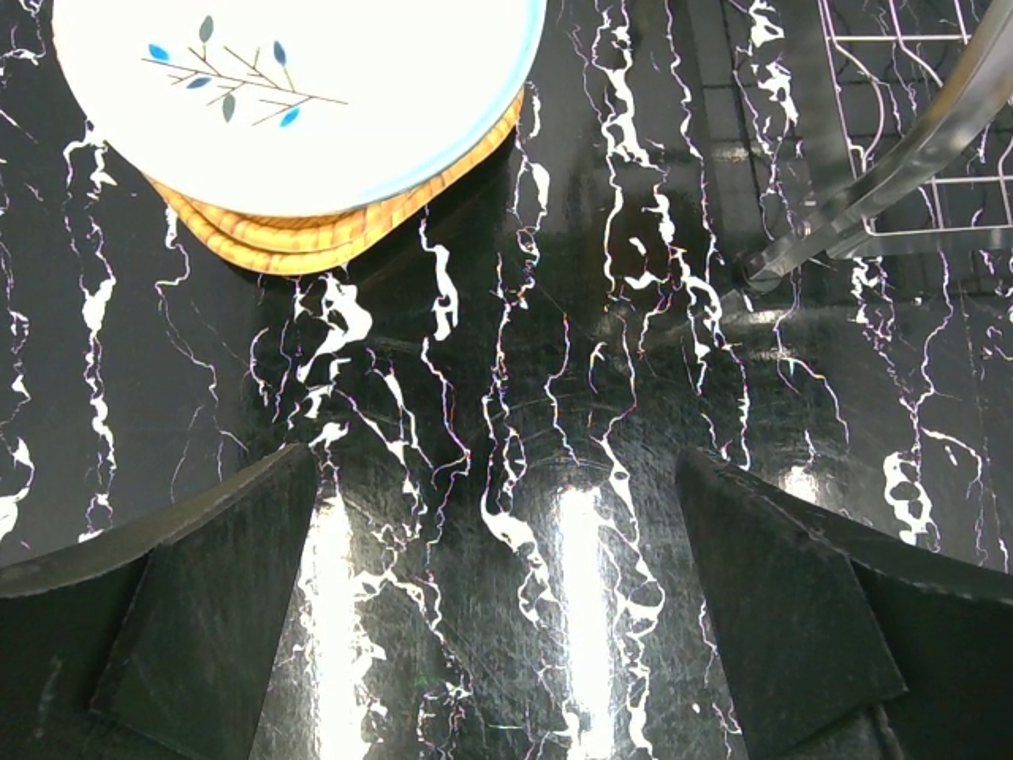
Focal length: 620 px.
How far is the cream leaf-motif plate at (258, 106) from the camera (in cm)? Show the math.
Actual span ≈ 17.3 cm
Edge pixels: (83, 108), (507, 108)
Span in the image = 507 - 83 = 424 px
Distance from the camera = focal length * actual span / span in the image = 620 * 17.3 / 424 = 25.3 cm
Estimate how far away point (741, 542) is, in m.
0.112
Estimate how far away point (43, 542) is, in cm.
29.4
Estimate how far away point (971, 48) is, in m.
0.189
